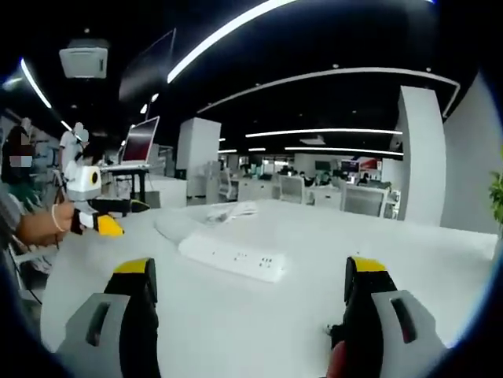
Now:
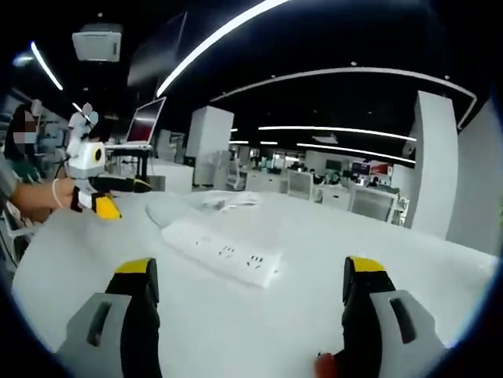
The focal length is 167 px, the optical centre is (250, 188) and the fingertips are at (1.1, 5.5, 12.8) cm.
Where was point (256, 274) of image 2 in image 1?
[266, 273]
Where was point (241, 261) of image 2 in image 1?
[254, 264]
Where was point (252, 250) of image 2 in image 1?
[261, 253]
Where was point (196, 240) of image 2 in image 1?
[213, 250]
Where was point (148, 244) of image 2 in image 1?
[159, 256]
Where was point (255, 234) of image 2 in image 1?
[259, 240]
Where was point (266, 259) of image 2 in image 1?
[274, 260]
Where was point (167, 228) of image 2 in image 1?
[183, 242]
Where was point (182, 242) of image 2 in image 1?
[198, 253]
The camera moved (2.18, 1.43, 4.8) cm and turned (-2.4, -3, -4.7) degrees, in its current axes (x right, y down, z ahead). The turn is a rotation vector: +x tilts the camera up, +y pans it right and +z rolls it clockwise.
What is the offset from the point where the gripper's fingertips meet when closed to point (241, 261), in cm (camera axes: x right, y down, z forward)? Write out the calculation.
In image 1: (254, 264)
Lens distortion: small
With the camera's turn undone = (254, 264) rotated by (2.4, 3, 4.7) degrees = (257, 256)
Disparity in x = 257 − 241 = 16 px
Pixels from centre = 257 − 250 = 7 px
Depth = (focal length × move right − pixels from centre × move ahead) ÷ disparity = (167 × 2.18 − 7 × 4.8) ÷ 16 = (364.06 − 33.6) ÷ 16 = 330.46 ÷ 16 = 20.7 cm
Right of the camera ≈ -1.2 cm
Down from the camera ≈ 9.8 cm
From the fingertips = (right, down, depth) − fingertips = (-1.2, 9.8, 20.7) − (1.1, 5.5, 12.8) = (-2.3, 4.3, 7.9) cm
Between the fingers? no
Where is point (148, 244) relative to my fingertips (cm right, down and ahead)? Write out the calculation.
In image 1: (159, 256)
Lens distortion: too large to triangulate
Estimated depth ≈ 24.6 cm
Right of the camera ≈ -18.2 cm
Down from the camera ≈ 10.1 cm
From the fingertips = (right, down, depth) − fingertips = (-18.2, 10.1, 24.6) − (1.1, 5.5, 12.8) = (-19.3, 4.6, 11.8) cm
Between the fingers? no
